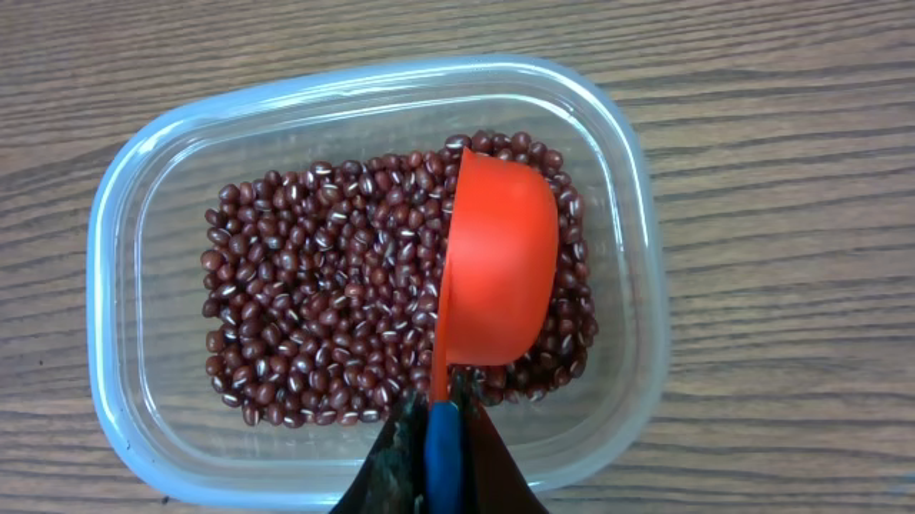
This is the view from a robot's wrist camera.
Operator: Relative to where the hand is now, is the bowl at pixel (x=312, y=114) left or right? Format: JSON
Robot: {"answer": "left"}
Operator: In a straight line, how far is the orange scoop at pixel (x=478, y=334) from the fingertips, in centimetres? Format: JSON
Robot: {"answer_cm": 2.8}
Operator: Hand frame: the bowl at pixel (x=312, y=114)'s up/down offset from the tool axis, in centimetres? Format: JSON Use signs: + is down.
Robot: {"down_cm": -5.2}
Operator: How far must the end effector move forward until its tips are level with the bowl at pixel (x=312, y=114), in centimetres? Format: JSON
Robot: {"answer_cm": 7.1}
